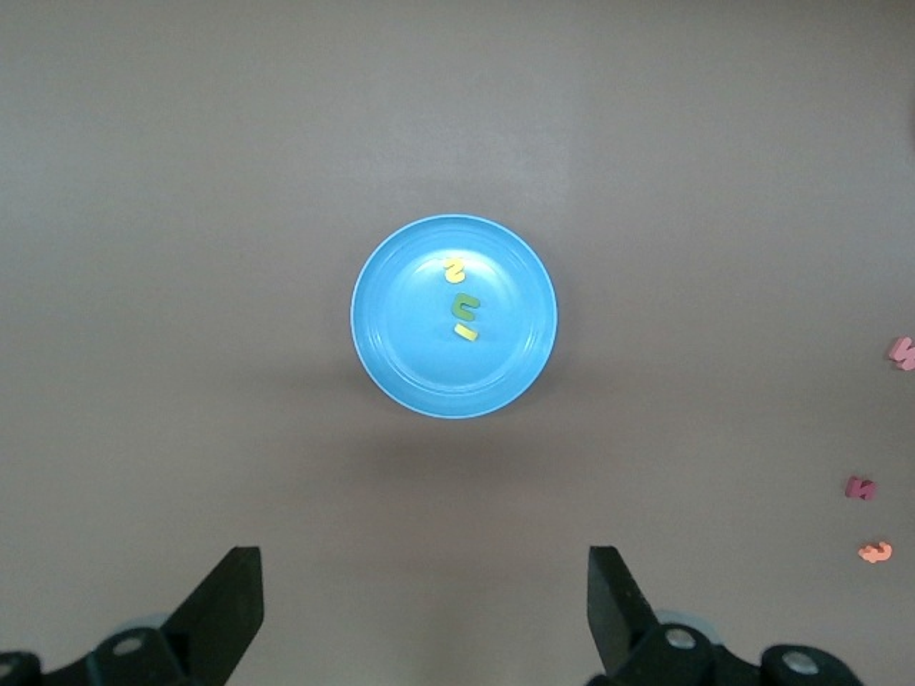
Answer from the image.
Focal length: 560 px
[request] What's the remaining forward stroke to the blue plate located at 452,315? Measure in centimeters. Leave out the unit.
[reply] 38.9
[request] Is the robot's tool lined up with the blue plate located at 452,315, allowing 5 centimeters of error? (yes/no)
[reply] no
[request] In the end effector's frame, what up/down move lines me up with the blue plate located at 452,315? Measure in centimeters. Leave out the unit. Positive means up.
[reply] 6.2
